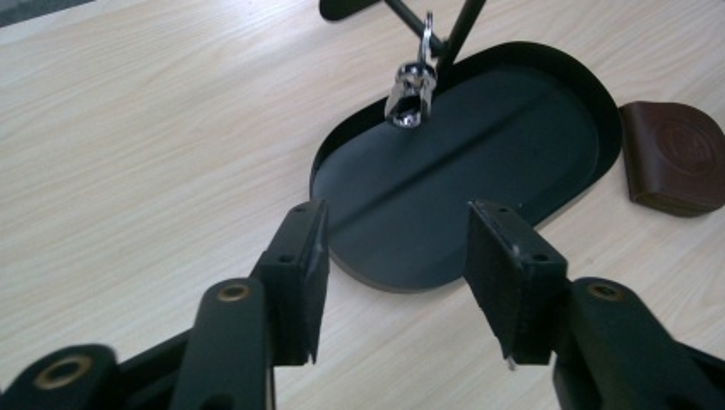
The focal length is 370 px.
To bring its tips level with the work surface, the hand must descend 0.178 meters.
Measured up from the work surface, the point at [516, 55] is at 0.016 meters.
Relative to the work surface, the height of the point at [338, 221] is 0.000 meters.
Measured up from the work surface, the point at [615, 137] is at 0.021 meters.
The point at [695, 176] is 0.028 meters above the work surface.
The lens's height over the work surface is 0.285 meters.
